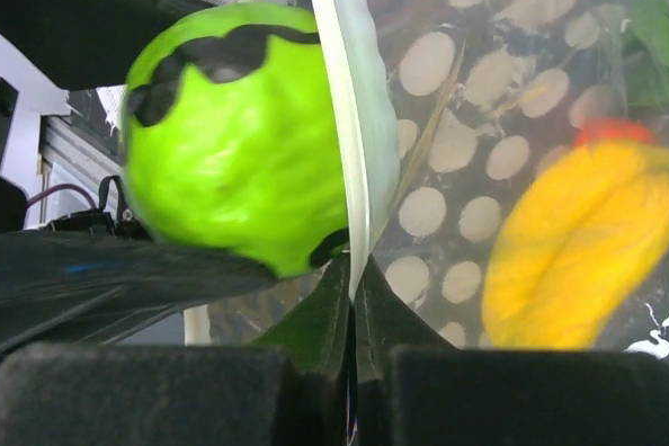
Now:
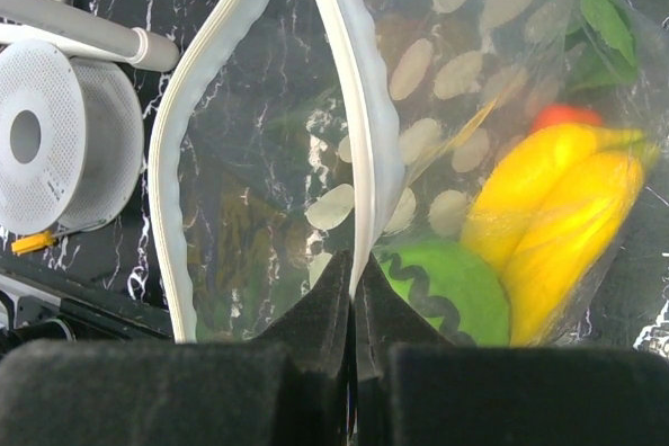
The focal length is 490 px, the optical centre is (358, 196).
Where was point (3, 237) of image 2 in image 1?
[111, 123]
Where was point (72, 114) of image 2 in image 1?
hidden
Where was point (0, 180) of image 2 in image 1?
hidden
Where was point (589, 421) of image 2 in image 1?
on the gripper
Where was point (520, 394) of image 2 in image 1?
on the gripper
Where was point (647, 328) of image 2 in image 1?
out of view
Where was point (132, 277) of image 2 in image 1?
hidden
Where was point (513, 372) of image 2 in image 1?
on the gripper
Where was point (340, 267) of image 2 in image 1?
on the gripper
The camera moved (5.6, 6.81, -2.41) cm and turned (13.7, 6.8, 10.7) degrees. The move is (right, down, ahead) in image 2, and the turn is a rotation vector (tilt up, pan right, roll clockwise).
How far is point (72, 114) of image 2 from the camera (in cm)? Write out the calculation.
Same point in image 1: hidden, so can't triangulate
Estimated depth: about 45.5 cm
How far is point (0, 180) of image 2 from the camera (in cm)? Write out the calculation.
Same point in image 1: hidden, so can't triangulate
Estimated depth: about 50.9 cm
